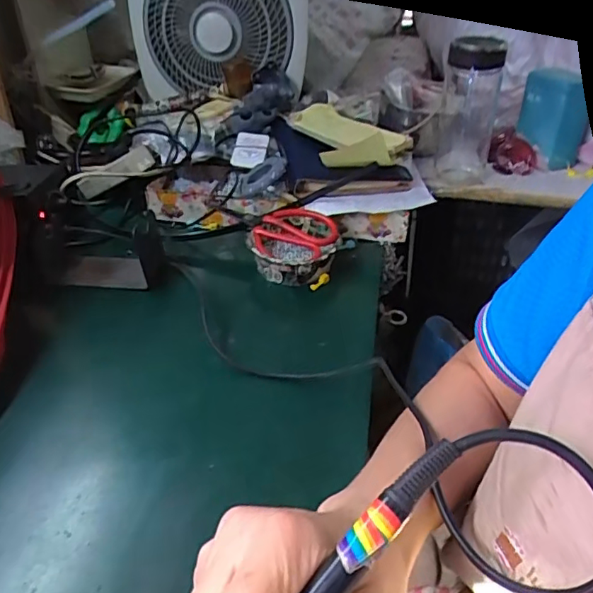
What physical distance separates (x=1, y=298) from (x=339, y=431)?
0.36 metres

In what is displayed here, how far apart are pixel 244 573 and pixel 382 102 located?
890 mm

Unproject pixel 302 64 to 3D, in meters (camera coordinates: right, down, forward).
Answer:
(0.011, -0.443, 1.039)

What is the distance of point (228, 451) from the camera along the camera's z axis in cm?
48.3

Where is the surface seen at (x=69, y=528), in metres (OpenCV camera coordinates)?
(-0.174, 0.178, 0.419)

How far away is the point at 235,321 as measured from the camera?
631mm

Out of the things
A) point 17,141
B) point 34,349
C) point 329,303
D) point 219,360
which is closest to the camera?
point 219,360

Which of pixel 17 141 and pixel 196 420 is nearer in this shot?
pixel 196 420

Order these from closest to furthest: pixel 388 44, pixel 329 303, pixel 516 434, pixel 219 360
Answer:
pixel 516 434, pixel 219 360, pixel 329 303, pixel 388 44

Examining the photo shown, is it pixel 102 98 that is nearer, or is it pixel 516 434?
pixel 516 434

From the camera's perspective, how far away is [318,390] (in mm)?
528

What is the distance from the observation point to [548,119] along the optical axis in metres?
0.85

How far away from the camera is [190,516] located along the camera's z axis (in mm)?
435

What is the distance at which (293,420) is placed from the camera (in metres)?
0.51

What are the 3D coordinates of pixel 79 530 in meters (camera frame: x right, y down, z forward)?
(-0.165, 0.178, 0.416)

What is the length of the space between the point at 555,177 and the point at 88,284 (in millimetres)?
711

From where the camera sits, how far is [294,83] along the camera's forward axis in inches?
40.96

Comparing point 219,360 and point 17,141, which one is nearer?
point 219,360

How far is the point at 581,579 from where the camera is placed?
21.8 centimetres

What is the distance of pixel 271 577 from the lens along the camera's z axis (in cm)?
18.1

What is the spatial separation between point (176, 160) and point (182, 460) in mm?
537

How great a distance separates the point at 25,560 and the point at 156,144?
0.67 meters

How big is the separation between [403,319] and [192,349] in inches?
10.97
